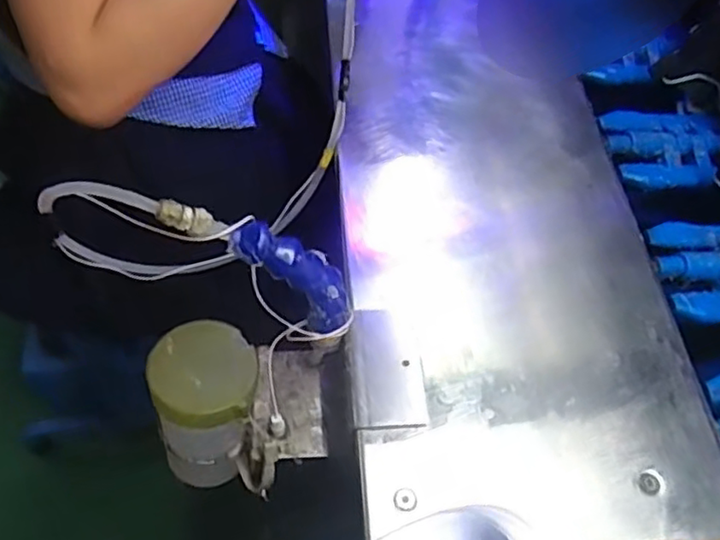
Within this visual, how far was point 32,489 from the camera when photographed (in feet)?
3.684

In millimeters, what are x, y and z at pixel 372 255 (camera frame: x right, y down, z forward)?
(9, -10, 472)

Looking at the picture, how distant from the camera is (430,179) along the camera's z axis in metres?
0.521

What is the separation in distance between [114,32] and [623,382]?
424mm

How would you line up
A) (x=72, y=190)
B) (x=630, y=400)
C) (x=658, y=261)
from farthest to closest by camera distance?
(x=658, y=261) > (x=630, y=400) > (x=72, y=190)

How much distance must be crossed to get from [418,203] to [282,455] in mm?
215

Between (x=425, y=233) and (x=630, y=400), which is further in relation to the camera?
(x=425, y=233)

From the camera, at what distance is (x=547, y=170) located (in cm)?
53.8

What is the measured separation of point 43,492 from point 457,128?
992mm

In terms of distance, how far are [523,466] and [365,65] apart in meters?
0.393

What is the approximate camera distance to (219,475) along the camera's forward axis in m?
0.501

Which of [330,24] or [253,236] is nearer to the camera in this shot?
[253,236]

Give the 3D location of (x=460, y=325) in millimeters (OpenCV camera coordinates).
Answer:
(71, 40, 454)

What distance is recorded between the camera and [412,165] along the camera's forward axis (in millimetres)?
528

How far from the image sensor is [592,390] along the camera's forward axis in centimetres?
43.1

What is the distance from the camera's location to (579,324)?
17.93 inches

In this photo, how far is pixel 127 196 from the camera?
32.6 cm

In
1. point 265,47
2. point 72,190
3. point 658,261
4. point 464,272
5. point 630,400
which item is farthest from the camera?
point 265,47

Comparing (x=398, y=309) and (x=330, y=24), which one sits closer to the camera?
(x=398, y=309)

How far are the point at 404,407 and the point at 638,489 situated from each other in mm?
152

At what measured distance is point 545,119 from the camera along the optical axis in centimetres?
57.1

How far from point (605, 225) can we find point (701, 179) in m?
0.154

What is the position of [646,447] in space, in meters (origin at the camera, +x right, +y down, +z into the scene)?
(0.184, 0.113, 0.411)
